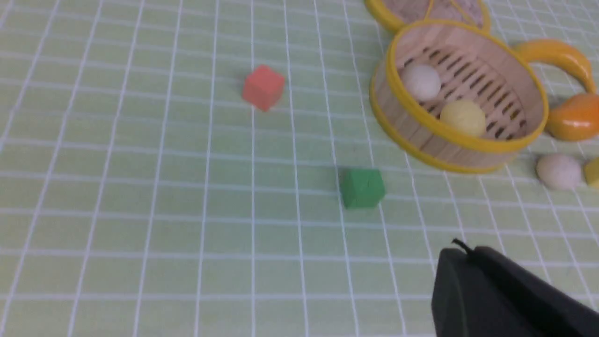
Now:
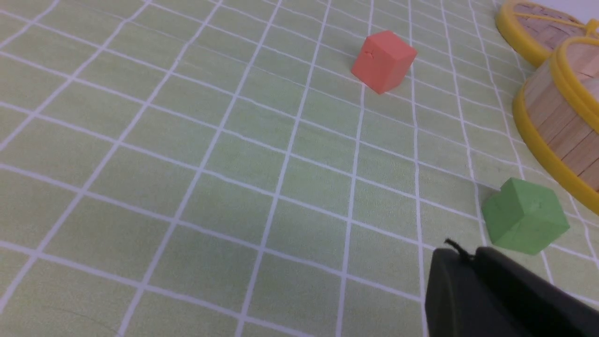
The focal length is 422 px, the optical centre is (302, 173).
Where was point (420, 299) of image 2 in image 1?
[299, 257]
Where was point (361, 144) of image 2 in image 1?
[255, 162]
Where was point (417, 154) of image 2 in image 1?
[295, 157]
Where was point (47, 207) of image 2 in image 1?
[69, 271]
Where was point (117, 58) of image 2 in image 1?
[72, 149]
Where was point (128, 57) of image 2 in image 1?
[79, 146]
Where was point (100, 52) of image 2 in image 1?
[58, 149]
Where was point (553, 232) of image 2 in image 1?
[378, 196]
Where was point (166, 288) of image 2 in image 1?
[150, 298]
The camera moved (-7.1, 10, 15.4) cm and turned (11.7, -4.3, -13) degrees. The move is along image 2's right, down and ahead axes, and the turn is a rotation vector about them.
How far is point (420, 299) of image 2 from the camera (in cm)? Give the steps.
Same point in image 1: (299, 257)
Lens distortion: small
Without the rotation = (299, 257) rotated by (-11.7, 4.3, 13) degrees = (301, 352)
Disparity in x = 301 - 420 = -119 px
Pixels from centre = 301 - 302 = -1 px
Depth = (focal length × move right - pixels from centre × move ahead) / disparity = (422 × (-7.1) - (-1) × 15.4) / (-119) = (-2996.2 - (-15.4)) / (-119) = -2980.8 / (-119) = 25.0 cm
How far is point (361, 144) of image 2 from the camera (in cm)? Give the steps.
Same point in image 1: (255, 162)
Lens distortion: small
Without the rotation = (255, 162) rotated by (-11.7, 4.3, 13) degrees = (280, 241)
Disparity in y = 241 - 144 = 97 px
Pixels from centre = 241 - 173 = 68 px
Depth = (focal length × move down - pixels from centre × move ahead) / disparity = (422 × 10 - 68 × 15.4) / 97 = (4220 - 1047.2) / 97 = 3172.8 / 97 = 32.7 cm
